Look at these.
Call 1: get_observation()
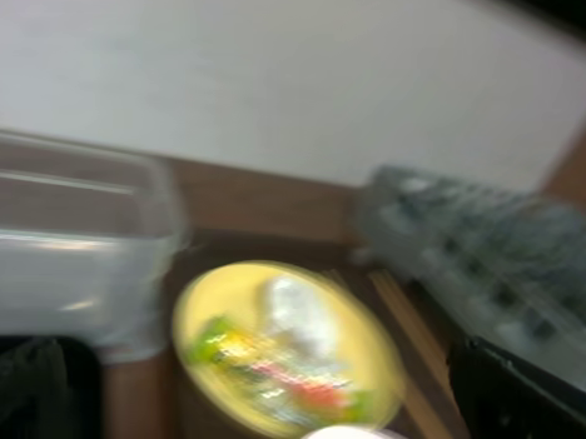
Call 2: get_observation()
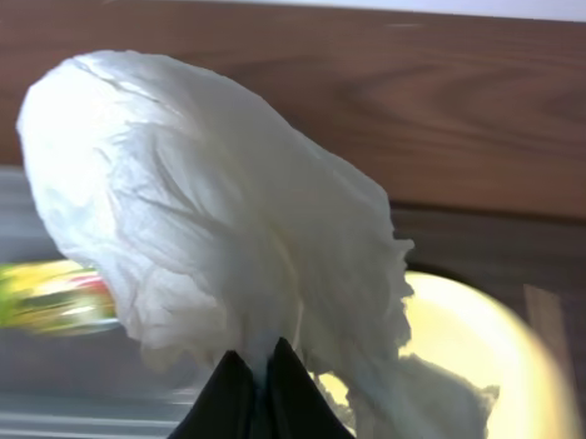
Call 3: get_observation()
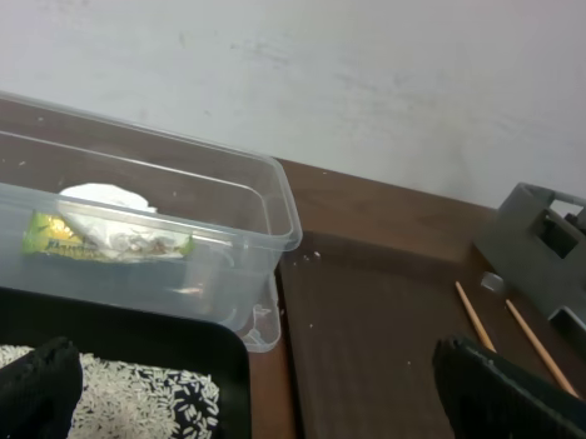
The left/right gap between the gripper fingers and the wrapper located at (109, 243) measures 0.087 m left.
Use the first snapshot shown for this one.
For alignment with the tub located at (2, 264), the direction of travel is left.
